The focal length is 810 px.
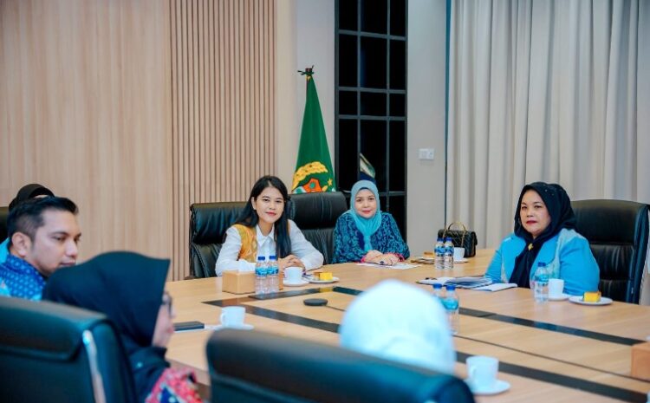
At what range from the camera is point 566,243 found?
3809 millimetres

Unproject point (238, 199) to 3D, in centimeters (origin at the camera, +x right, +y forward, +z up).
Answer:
(-68, 640, 1)

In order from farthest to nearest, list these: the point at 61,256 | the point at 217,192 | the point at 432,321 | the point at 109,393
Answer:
the point at 217,192 → the point at 61,256 → the point at 109,393 → the point at 432,321

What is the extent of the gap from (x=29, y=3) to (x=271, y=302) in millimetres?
3196

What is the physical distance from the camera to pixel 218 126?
625 centimetres

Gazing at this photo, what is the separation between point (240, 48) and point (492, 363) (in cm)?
472

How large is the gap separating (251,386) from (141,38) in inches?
194

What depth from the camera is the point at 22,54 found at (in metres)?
5.38

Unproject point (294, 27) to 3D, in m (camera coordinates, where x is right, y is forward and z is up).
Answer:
(-0.25, 6.61, 1.42)

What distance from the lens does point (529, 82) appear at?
264 inches

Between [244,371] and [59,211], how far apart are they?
158 centimetres

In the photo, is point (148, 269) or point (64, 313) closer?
point (64, 313)

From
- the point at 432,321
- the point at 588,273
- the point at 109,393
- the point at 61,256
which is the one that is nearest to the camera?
the point at 432,321

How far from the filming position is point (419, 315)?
1.10 m

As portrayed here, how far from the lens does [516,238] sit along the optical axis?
13.4 feet

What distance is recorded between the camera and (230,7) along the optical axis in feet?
20.5

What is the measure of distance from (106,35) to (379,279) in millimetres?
2883

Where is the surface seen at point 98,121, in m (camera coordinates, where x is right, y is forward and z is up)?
(-1.57, 5.64, 0.55)

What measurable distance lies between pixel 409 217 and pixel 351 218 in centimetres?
268

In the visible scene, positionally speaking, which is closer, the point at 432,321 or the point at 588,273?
the point at 432,321

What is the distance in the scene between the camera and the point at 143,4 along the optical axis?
577 cm

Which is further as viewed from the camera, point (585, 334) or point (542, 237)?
point (542, 237)

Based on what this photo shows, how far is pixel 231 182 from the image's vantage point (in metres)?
6.36
